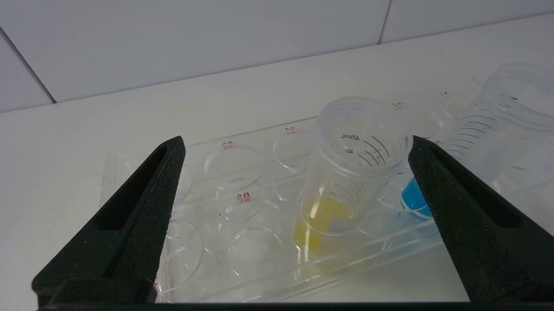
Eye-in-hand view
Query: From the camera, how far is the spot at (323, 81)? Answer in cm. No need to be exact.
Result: I'd say 31 centimeters.
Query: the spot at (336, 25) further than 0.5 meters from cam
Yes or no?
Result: No
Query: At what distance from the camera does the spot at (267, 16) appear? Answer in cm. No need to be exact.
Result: Roughly 30 centimeters.
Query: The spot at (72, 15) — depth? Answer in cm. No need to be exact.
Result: About 25 centimeters.
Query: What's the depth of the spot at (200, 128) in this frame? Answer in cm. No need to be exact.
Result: About 27 centimeters.
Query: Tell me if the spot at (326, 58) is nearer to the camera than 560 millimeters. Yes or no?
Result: Yes
